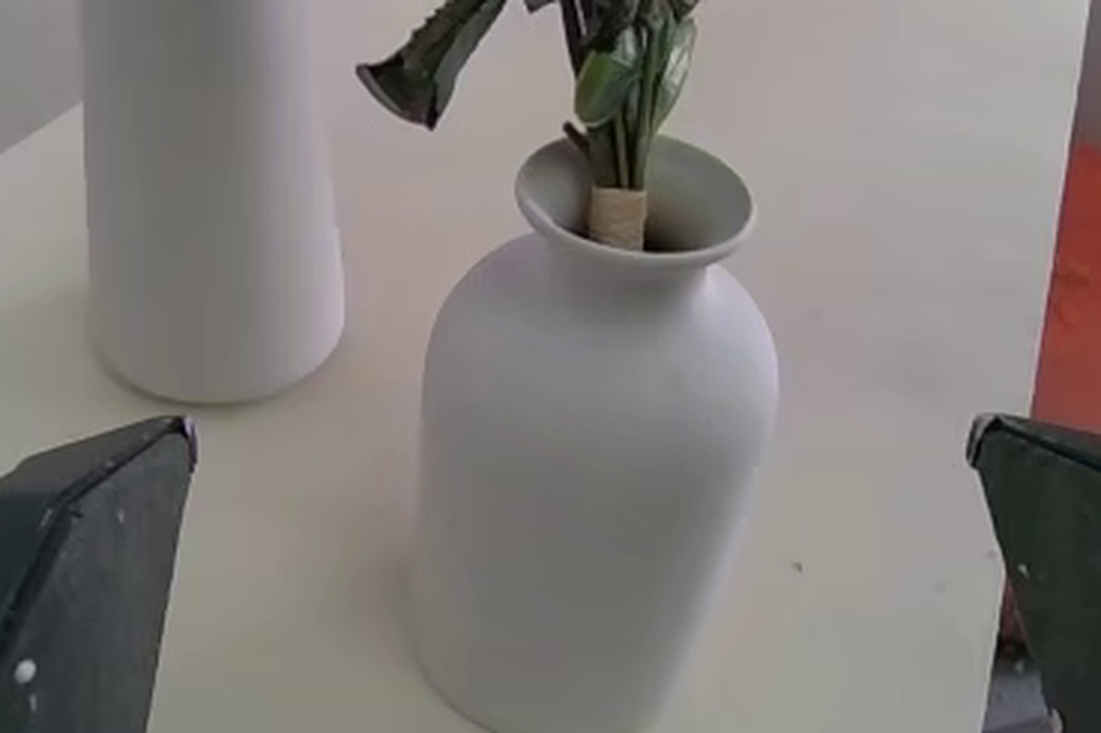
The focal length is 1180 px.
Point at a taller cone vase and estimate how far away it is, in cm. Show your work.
Location: (213, 148)
Edges: (86, 152), (325, 145)
Size in pixels = sqrt((325 - 86)**2 + (152 - 145)**2) = 239 px
True size ~ 6.6 cm
Distance = focal length * true size / size in pixels = 1180 * 6.6 / 239 = 32.6 cm
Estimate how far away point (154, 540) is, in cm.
9.5
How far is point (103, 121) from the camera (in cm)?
31.4
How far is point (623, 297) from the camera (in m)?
0.224
